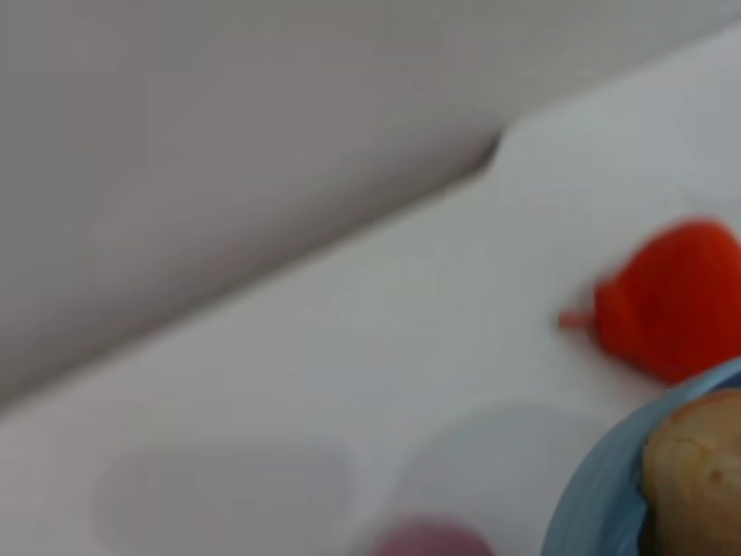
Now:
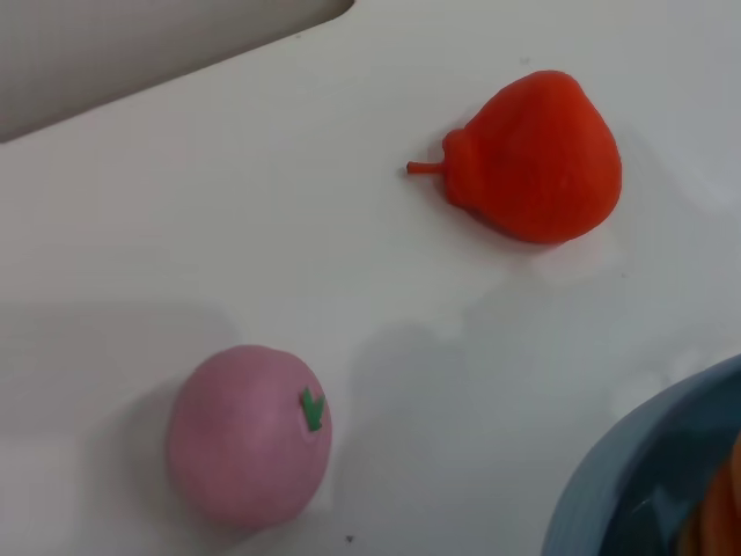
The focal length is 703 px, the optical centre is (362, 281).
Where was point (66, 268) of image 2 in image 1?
[250, 427]
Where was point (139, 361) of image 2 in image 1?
[316, 519]
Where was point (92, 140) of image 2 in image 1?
[269, 308]
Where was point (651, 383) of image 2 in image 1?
out of view
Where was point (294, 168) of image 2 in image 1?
[449, 324]
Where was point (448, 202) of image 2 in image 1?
[603, 352]
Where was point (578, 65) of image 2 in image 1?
[721, 210]
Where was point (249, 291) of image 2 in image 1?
[414, 447]
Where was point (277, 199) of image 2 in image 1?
[434, 355]
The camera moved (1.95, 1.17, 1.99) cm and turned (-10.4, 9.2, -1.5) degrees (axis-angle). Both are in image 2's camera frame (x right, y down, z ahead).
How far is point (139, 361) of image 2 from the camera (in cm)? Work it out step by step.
In image 1: (316, 519)
Lens distortion: small
Without the rotation = (316, 519) rotated by (10.4, -9.2, 1.5) degrees = (200, 385)
Parallax in x = 200 - 139 = 61 px
Pixels from centre = 200 - 362 = -162 px
Depth = (focal length × move right - pixels from centre × move ahead) / parallax = (703 × 1.95 - (-162) × 1.99) / 61 = (1370.85 - (-322.38)) / 61 = 1693.23 / 61 = 27.8 cm
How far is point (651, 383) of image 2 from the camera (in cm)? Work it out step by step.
In image 1: out of view, so can't triangulate
Estimated depth ≈ 34.0 cm
